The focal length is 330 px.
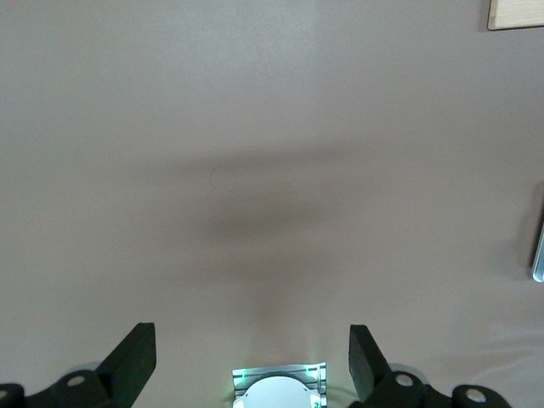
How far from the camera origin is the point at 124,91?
0.478m

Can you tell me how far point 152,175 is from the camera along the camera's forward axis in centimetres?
52.4

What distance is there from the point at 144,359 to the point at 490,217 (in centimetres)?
63.0

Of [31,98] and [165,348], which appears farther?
[165,348]

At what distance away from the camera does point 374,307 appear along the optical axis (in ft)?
2.103

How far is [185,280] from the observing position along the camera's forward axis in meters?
0.596

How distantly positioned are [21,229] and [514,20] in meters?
0.829

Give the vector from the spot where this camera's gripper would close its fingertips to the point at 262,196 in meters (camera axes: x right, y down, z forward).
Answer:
(-0.010, -0.080, 0.383)

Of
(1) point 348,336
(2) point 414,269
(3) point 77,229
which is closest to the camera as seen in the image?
(3) point 77,229

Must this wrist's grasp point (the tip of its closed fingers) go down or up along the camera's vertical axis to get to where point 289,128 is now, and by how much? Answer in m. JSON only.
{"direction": "up", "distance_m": 0.184}

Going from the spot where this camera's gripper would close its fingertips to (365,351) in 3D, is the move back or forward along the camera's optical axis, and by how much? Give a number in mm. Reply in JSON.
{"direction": "back", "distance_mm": 41}

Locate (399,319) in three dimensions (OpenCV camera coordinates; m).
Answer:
(0.250, 0.223, 0.655)

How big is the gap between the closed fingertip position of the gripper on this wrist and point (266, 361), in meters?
0.571

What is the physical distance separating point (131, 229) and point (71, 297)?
185mm

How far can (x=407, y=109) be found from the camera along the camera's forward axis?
510 millimetres

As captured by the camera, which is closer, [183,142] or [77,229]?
[183,142]

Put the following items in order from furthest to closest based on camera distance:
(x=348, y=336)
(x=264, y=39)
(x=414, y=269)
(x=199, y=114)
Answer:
1. (x=348, y=336)
2. (x=414, y=269)
3. (x=199, y=114)
4. (x=264, y=39)

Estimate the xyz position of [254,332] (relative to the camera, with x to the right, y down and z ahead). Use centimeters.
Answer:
(-4.0, 24.7, 64.7)

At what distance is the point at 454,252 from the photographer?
0.607m

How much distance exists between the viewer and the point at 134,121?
493mm

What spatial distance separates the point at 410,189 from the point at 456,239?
0.139 metres

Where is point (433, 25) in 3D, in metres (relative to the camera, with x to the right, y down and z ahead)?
(0.228, -0.262, 0.470)

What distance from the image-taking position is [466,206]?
1.885 ft

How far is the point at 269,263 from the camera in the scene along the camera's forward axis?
0.593 metres

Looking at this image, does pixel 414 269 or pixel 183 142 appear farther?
pixel 414 269

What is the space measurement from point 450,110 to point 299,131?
24.1cm

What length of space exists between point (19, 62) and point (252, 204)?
0.387m
